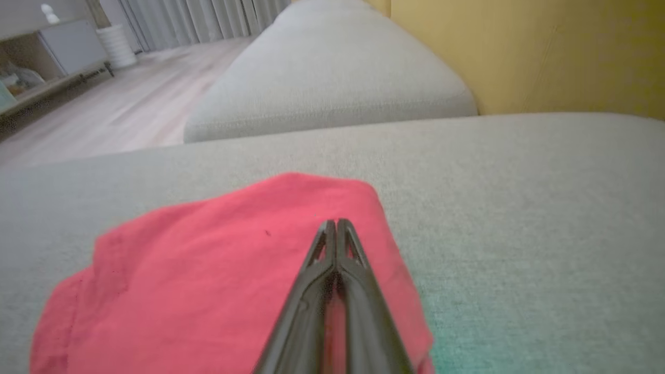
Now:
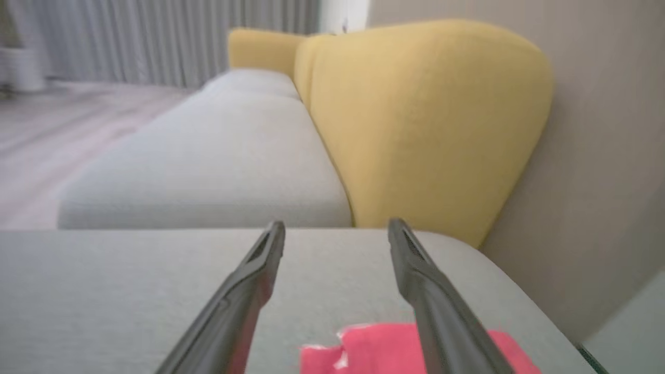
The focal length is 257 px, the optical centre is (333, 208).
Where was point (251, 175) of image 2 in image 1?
[358, 76]
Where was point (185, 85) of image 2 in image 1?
[250, 34]
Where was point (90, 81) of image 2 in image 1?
[170, 48]
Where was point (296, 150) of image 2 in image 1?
[398, 49]
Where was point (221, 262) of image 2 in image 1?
[368, 144]
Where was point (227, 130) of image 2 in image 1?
[316, 42]
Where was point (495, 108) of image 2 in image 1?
out of view
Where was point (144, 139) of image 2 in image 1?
[240, 63]
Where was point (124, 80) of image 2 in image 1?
[198, 41]
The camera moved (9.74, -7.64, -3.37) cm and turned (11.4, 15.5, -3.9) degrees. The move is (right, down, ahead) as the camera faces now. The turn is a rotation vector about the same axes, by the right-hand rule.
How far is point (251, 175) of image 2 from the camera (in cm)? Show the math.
In image 1: (358, 76)
Lens distortion: small
Without the rotation = (358, 76) rotated by (-11.4, -15.5, 3.9) degrees = (295, 134)
Parallax in x = 295 - 251 = 44 px
Pixels from centre = 295 - 333 = -38 px
Depth = (focal length * move right - pixels from centre * move ahead) / parallax = (257 * 9.74 - (-38) * (-3.37)) / 44 = (2503.18 - 128.06) / 44 = 2375.12 / 44 = 54.0 cm
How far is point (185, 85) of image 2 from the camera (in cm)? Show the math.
In image 1: (250, 34)
Lens distortion: small
Without the rotation = (250, 34) rotated by (-11.4, -15.5, 3.9) degrees = (190, 78)
Parallax in y = 78 - 85 = -7 px, too small to triangulate
Estimated depth ~ 296.0 cm
